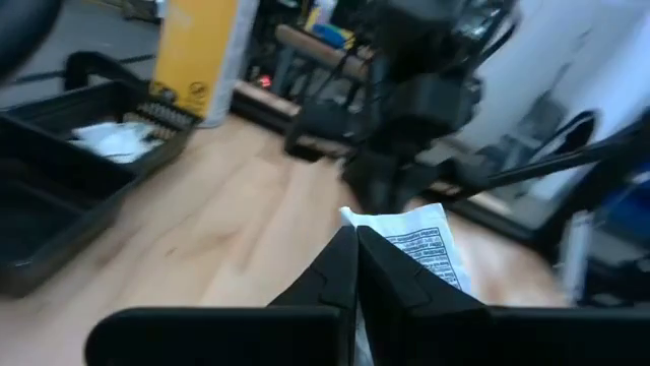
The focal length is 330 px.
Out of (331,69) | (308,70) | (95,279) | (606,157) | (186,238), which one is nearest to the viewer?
(95,279)

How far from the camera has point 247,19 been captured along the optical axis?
0.432 m

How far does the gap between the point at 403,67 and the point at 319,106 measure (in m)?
0.082

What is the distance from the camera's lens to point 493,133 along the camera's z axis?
13.219ft

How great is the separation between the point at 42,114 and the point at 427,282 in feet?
1.232

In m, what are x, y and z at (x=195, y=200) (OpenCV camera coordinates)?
(-0.141, 0.016, 0.352)

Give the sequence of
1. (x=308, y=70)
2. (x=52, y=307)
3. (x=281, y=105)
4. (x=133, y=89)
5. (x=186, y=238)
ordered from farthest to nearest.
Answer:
(x=308, y=70) > (x=281, y=105) > (x=133, y=89) > (x=186, y=238) > (x=52, y=307)

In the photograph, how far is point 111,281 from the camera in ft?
0.794

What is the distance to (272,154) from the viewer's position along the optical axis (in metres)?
0.510

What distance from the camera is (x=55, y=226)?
259 millimetres

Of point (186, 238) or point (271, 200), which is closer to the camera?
point (186, 238)

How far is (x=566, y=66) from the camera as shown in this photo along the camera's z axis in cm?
349.7

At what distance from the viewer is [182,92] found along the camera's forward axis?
45.2cm

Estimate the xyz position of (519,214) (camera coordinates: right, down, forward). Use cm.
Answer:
(39.3, 5.7, 66.6)

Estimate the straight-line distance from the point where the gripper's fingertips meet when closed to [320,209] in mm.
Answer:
327

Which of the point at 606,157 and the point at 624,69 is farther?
the point at 624,69

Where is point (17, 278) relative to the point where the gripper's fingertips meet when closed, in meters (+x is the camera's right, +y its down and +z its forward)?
(-0.183, 0.033, 0.073)

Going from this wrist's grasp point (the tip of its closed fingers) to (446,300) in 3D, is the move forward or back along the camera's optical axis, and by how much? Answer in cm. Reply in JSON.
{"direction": "back", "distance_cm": 4.9}

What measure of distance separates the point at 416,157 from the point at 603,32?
4.316 meters

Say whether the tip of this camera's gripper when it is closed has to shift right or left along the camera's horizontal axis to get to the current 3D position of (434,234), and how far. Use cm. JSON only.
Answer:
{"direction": "right", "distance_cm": 3.0}

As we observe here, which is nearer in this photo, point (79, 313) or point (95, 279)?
point (79, 313)

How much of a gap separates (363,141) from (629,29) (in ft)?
14.435

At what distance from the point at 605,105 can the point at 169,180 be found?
13.916 feet

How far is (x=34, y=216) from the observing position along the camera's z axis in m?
0.259

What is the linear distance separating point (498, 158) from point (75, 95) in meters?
2.805

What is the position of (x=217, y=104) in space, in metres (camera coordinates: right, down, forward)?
(-0.159, -0.119, 0.477)

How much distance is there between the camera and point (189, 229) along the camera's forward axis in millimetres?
316
